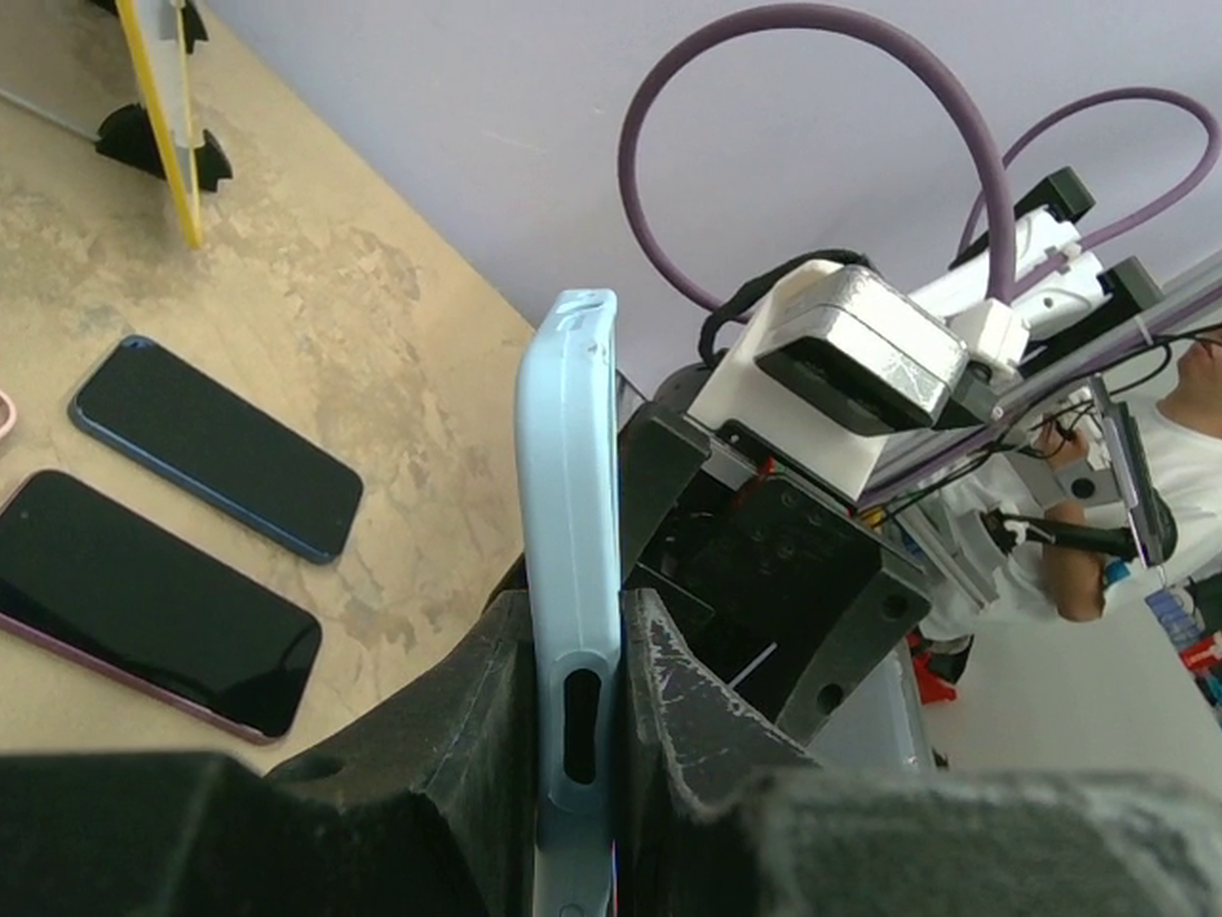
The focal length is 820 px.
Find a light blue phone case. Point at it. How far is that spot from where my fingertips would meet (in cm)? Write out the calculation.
Where the fingertips would meet: pixel (584, 605), depth ~ 14.8 cm
Light blue phone case: pixel (566, 371), depth ~ 10.7 cm
Forward = object depth - fingertip depth = 10.7 - 14.8 = -4.1 cm
Right of the fingertips ~ 0.0 cm
Down from the fingertips ~ -3.7 cm
Straight-line distance = sqrt(forward**2 + right**2 + down**2) = sqrt((-4.1)**2 + 0.0**2 + (-3.7)**2) = 5.5 cm
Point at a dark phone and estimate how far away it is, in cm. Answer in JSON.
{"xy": [71, 574], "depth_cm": 33.2}
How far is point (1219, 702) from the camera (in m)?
2.584
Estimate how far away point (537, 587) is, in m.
0.109
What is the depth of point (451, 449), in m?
0.586
